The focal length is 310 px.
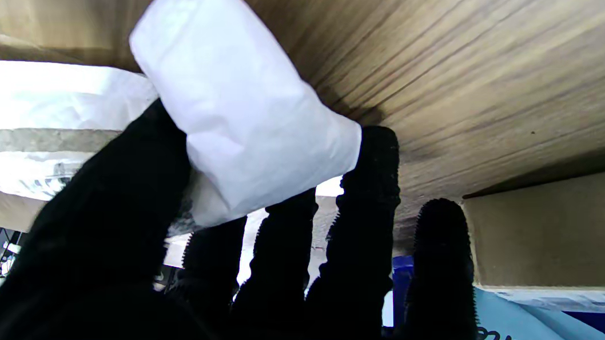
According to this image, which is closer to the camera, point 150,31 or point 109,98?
point 150,31

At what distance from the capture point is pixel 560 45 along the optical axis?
3.35 inches

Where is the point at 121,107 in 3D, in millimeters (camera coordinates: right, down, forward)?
(-65, -23, 107)

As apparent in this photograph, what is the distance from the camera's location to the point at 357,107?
0.378 ft

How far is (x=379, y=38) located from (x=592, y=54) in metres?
0.054

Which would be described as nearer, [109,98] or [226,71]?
[226,71]

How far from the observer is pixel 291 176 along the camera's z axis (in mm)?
84

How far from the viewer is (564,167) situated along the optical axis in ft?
0.452

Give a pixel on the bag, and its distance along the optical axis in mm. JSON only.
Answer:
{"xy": [239, 120], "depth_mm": 71}

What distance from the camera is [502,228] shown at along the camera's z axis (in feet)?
0.499

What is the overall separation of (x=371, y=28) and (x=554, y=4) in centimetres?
4.0

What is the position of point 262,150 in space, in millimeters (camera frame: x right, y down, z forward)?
(-10, -5, 76)

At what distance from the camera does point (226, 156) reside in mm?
74

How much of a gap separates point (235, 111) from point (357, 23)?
1.62 inches

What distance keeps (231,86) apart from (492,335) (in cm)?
25.6

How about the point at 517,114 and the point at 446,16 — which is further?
the point at 517,114

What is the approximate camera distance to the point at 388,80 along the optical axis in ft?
0.334

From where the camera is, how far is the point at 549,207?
14.2 cm
